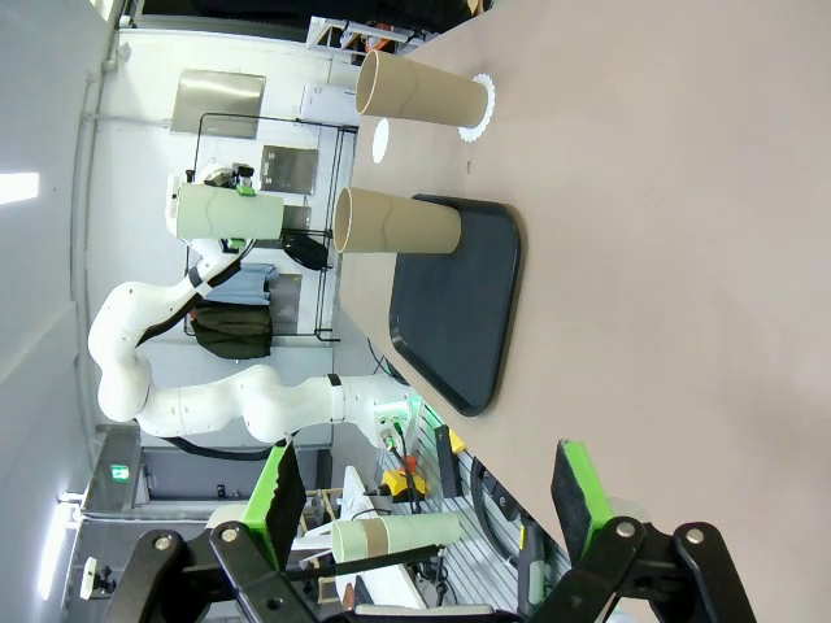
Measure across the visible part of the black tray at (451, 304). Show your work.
Physical size ≈ 26.3 cm
Edges: (438, 390), (467, 200)
Size in the image = √((467 - 438)² + (390 - 200)²) = 192 px
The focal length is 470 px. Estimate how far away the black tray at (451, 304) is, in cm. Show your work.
Distance from the camera = focal length · physical size / size in the image = 470 · 26.3 / 192 = 64.4 cm
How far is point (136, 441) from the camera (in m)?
4.256
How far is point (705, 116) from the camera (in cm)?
28.1
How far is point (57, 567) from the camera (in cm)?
240.5
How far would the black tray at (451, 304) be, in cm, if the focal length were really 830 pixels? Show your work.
Distance from the camera = focal length · physical size / size in the image = 830 · 26.3 / 192 = 113.7 cm
